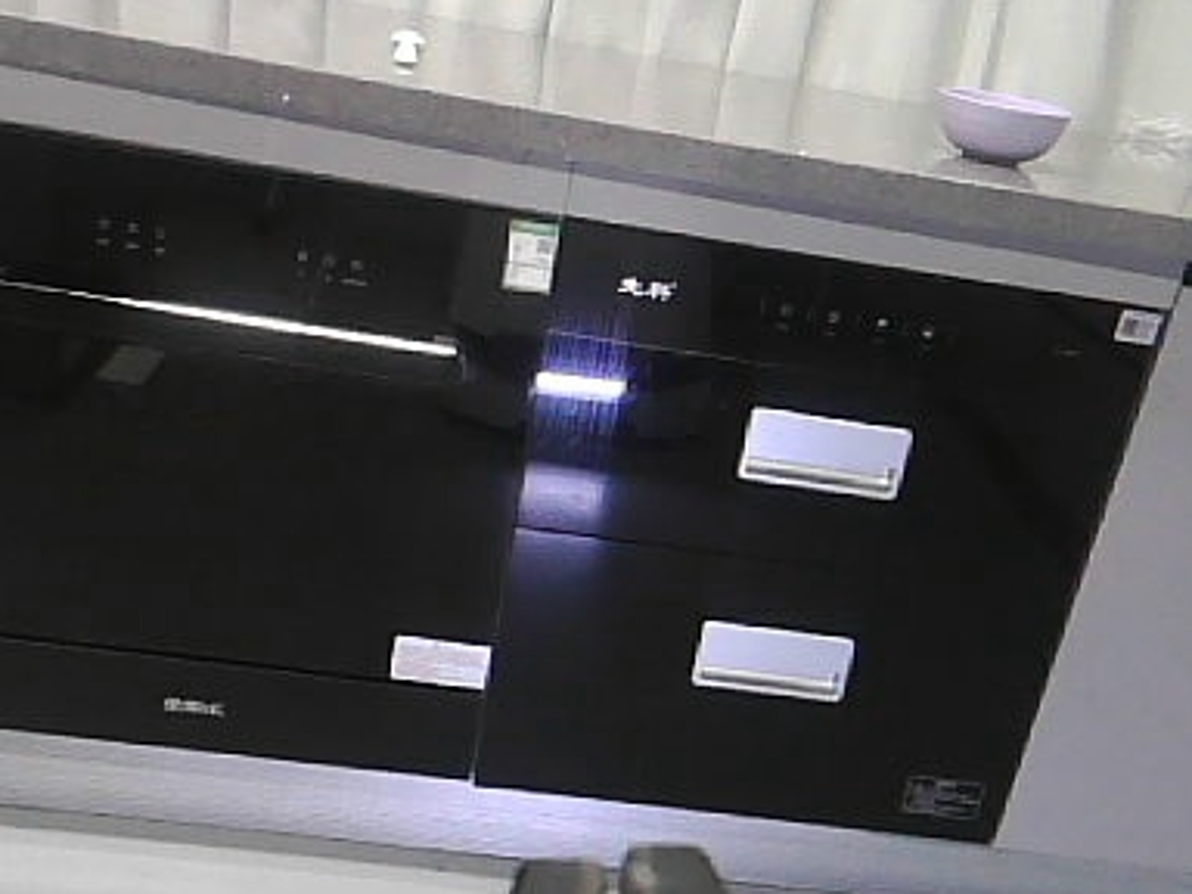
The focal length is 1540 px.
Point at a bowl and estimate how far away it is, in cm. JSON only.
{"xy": [997, 128], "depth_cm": 148.5}
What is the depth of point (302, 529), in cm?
150.6
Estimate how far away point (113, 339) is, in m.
1.40
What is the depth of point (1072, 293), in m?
1.45
